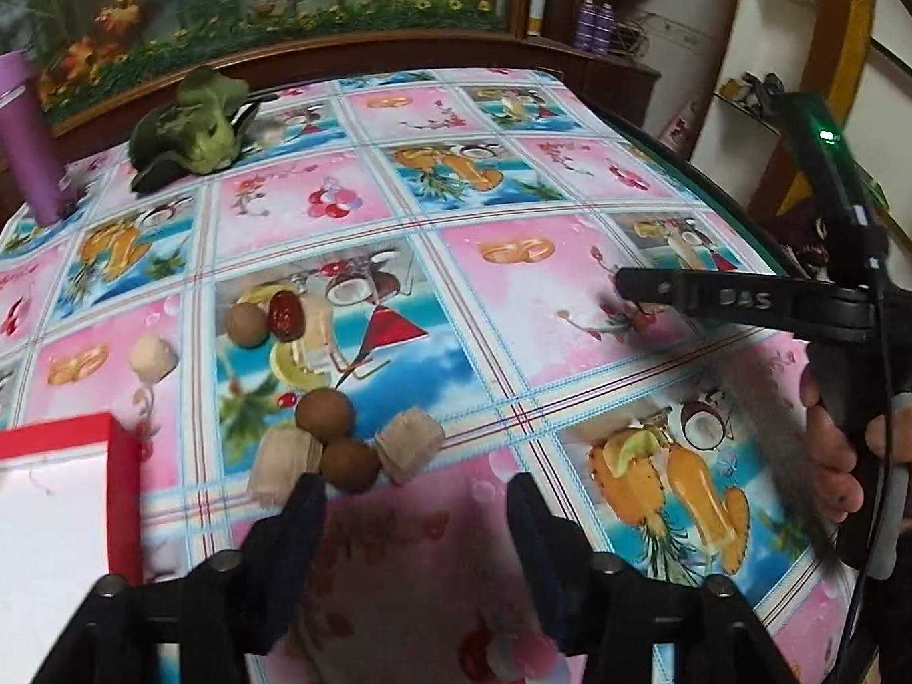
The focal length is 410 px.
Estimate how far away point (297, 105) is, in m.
0.383
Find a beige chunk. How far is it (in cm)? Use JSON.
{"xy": [412, 439], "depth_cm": 14.7}
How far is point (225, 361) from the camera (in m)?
0.192
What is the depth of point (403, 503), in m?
0.155
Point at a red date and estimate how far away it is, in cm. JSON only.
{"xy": [286, 314], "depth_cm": 18.9}
